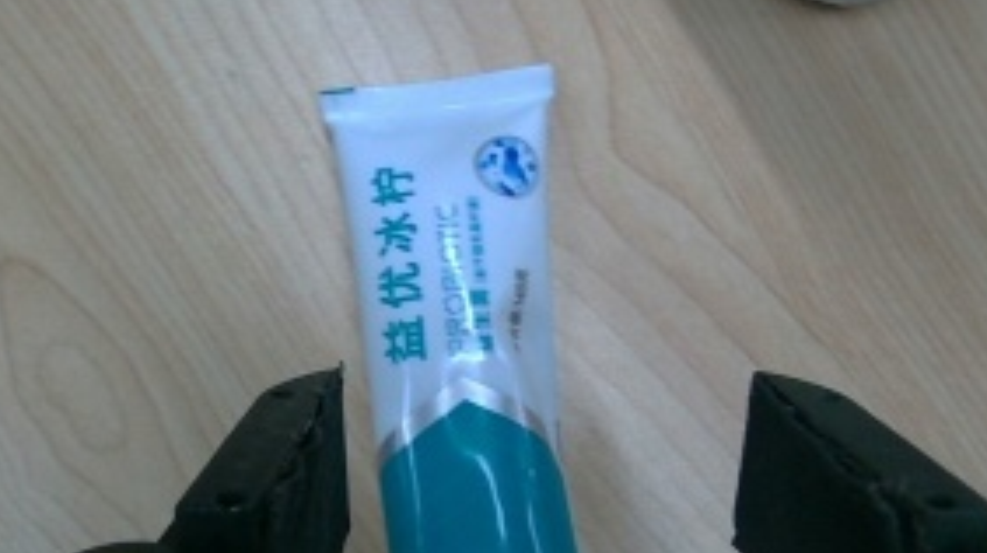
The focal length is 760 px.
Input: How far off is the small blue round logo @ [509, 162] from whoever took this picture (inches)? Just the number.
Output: 5.6
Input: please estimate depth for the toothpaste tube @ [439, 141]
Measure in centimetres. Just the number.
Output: 14.4
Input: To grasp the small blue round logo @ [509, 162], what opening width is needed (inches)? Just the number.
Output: 0.5
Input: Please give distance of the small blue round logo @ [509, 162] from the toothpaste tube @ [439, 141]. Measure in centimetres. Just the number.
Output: 1.4
